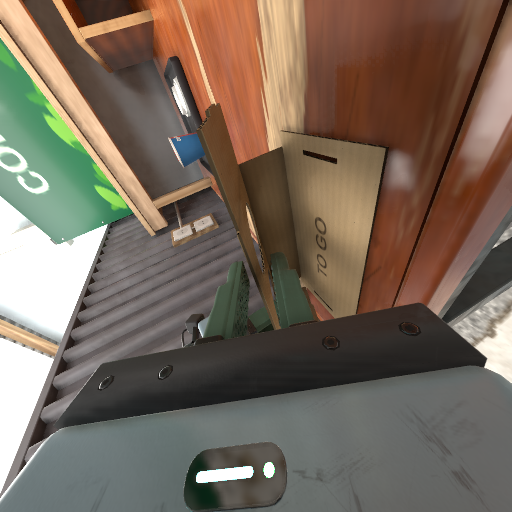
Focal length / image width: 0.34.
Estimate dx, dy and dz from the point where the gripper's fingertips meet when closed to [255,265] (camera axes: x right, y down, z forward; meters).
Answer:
(-0.003, -0.003, -0.014)

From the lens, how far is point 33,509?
3.9 cm

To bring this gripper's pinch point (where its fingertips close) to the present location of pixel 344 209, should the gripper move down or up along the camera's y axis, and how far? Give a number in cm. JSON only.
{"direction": "up", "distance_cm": 4.7}

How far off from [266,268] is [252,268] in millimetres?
107

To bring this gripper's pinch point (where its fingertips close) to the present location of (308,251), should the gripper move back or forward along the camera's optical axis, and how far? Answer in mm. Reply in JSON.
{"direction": "forward", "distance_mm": 110}

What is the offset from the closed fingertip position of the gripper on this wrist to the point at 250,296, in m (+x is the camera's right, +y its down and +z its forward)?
(-0.019, 0.109, 0.421)

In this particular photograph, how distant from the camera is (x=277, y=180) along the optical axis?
219 millimetres

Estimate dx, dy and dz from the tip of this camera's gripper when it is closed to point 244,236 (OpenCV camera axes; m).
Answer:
(-0.010, -0.021, -0.033)

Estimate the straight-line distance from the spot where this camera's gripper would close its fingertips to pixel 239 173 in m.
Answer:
0.093

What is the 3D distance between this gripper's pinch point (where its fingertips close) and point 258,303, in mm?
399

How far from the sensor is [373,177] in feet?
0.401

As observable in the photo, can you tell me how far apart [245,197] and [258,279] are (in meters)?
0.085

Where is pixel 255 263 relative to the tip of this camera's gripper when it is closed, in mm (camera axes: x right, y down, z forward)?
(-3, -4, -11)

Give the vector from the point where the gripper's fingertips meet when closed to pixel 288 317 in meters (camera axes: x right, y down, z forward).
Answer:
(0.011, 0.017, -0.068)

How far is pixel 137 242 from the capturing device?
976mm

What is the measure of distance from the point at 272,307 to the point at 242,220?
0.329 feet

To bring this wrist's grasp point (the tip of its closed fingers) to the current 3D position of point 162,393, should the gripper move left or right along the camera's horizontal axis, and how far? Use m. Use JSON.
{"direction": "left", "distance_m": 0.029}

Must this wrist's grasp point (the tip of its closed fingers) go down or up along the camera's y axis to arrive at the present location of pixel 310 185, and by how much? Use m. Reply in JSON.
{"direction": "up", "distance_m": 0.077}

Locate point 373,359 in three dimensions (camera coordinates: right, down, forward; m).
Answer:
(0.029, 0.025, 0.048)

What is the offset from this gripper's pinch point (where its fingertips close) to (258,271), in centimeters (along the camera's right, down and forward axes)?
(-0.1, 0.2, -0.4)
